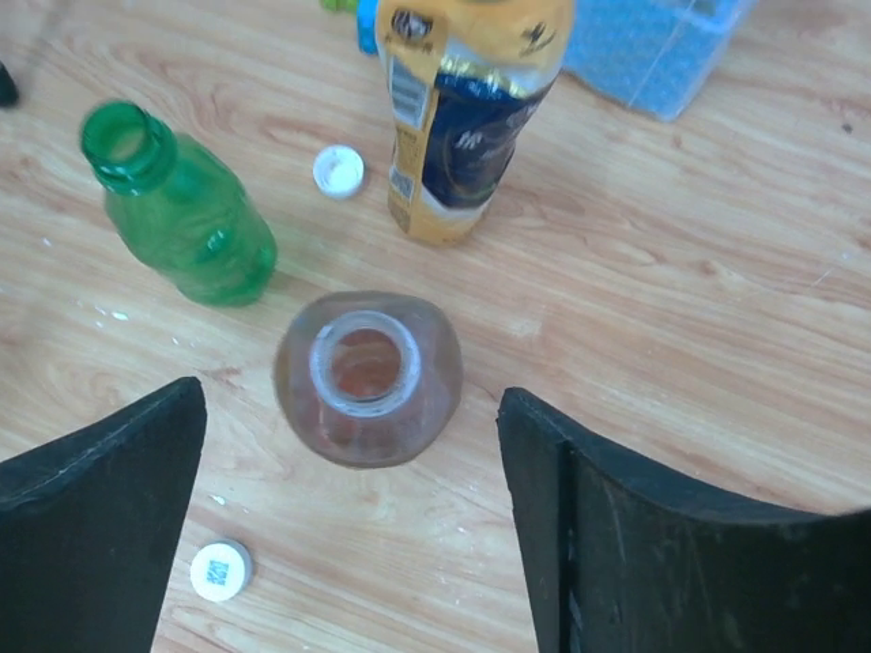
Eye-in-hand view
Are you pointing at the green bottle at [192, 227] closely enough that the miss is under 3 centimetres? no
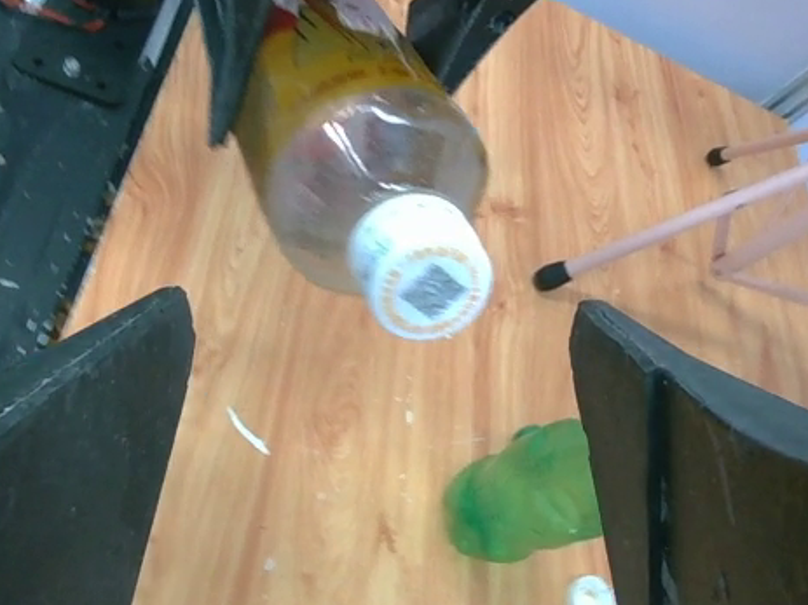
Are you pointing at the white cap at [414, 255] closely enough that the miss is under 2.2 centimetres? yes
